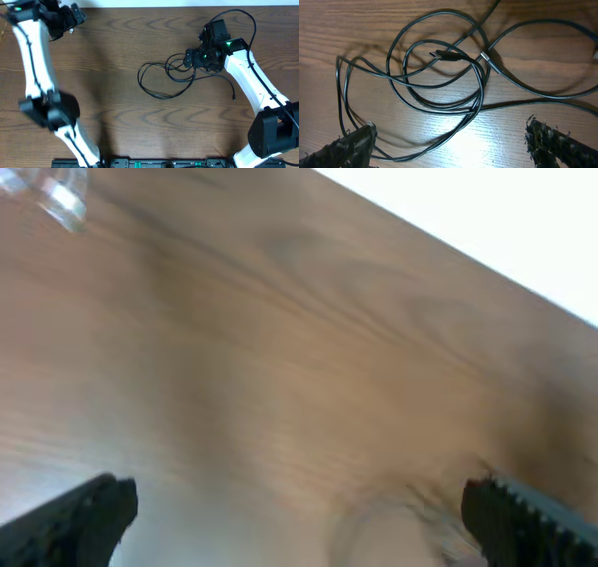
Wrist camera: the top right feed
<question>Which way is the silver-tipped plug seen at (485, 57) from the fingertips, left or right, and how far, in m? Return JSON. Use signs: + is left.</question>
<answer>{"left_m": -0.046}</answer>
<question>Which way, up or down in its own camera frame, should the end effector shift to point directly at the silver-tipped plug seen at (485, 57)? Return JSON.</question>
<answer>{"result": "up"}</answer>
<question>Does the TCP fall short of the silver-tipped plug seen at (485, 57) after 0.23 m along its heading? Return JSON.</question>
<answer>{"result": false}</answer>
